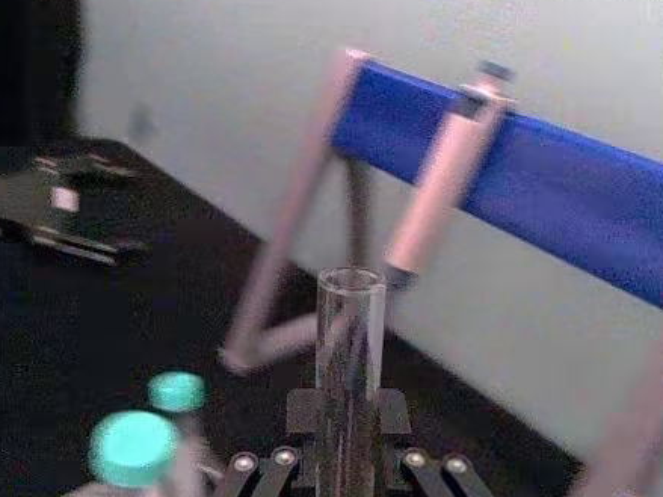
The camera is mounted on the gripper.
What's the depth to the spot at (x=23, y=449)? Reply in plain English.
The range from the camera to the spot at (x=23, y=449) is 0.403 meters.
I'd like the distance from the camera to the spot at (x=370, y=316). Reply in plain English.
The range from the camera to the spot at (x=370, y=316) is 0.141 meters.
Distance of the spot at (x=9, y=496) from the lens? Reply in plain English.
The spot at (x=9, y=496) lies at roughly 0.372 meters from the camera.
